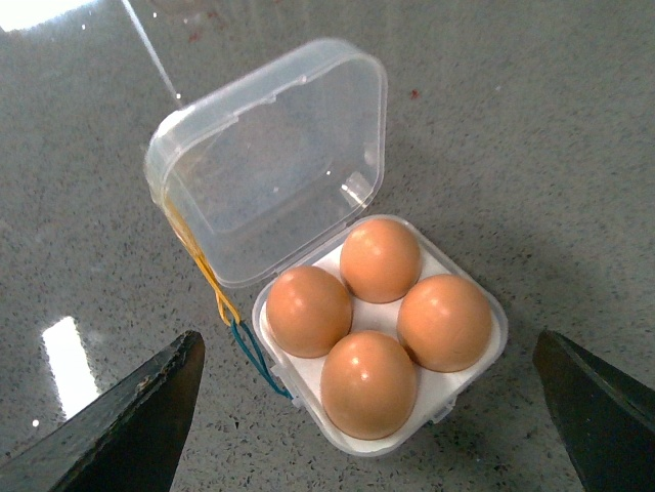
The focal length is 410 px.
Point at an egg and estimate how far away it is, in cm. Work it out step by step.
Position in the image: (369, 371)
Edges: (368, 331), (368, 439)
Size in the image = 439 - 331 = 108 px
True size ≈ 4.4 cm
Depth = focal length · true size / size in the image = 410 · 4.4 / 108 = 16.7 cm
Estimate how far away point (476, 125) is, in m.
0.32
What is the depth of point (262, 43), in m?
0.44
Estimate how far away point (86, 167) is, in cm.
35.3
